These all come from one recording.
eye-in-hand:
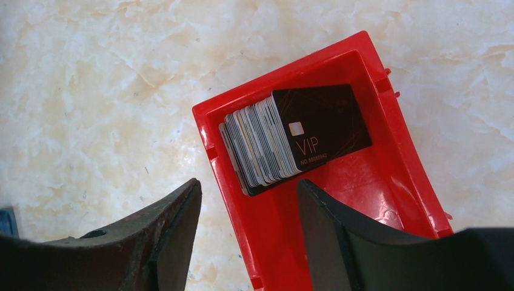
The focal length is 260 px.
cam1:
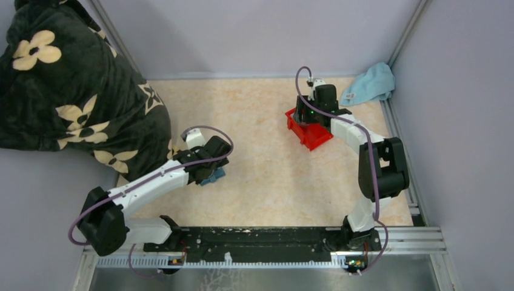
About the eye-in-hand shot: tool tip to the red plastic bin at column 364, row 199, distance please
0.122 m.
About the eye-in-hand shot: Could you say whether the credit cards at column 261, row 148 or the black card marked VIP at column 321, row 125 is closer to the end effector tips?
The credit cards.
